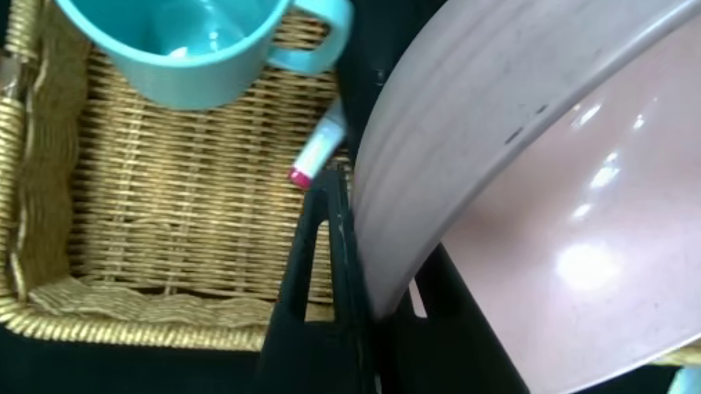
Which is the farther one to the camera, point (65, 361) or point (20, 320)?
point (65, 361)

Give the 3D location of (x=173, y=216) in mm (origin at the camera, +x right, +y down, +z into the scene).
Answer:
(-89, 10, 219)

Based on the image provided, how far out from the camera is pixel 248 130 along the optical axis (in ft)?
0.760

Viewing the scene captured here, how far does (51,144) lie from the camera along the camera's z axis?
0.593 feet

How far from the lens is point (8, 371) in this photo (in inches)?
7.99

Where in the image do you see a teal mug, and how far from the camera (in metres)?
(183, 18), 0.226 metres

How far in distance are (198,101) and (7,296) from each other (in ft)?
0.342

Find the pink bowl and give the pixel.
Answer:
(577,226)

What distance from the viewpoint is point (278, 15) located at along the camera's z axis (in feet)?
0.488

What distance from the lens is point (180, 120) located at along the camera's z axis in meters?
0.222

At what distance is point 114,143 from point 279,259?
0.103 m

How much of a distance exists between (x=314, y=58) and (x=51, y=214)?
13.7cm

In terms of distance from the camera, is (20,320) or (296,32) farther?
(296,32)

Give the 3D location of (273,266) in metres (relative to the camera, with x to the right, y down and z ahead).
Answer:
(-0.041, 0.036, 0.232)

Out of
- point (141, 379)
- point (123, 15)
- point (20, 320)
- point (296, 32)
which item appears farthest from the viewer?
point (296, 32)

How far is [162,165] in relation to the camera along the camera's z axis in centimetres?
21.9

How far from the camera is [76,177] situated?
211 millimetres

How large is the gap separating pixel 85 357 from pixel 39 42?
0.489 ft

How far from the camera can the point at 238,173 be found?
228mm
